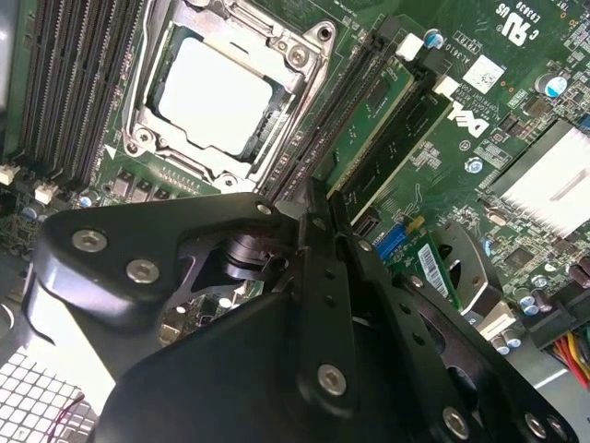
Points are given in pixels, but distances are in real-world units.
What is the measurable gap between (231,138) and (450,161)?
10.6 cm

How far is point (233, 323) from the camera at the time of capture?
0.077 metres

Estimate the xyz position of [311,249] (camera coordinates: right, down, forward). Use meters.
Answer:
(0.005, 0.009, 0.109)

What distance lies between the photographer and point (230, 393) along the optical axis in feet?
0.205

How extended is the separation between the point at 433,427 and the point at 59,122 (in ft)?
0.664

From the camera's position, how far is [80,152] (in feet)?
0.618

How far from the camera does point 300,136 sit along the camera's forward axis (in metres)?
0.174

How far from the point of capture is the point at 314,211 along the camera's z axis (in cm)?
13.8

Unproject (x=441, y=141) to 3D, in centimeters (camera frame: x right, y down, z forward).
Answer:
(7.0, -3.6, 17.2)

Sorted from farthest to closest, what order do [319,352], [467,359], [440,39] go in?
[440,39] → [467,359] → [319,352]

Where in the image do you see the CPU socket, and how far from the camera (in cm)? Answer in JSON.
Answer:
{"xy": [217, 92], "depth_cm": 16.1}

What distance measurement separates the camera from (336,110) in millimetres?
166

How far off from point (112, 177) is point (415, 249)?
0.535ft

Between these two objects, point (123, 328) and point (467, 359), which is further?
point (467, 359)

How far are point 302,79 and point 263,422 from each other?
13.6cm

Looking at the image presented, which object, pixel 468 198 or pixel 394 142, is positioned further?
pixel 468 198

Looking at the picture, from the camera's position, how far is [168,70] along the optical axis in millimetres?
159

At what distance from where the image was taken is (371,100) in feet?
0.515
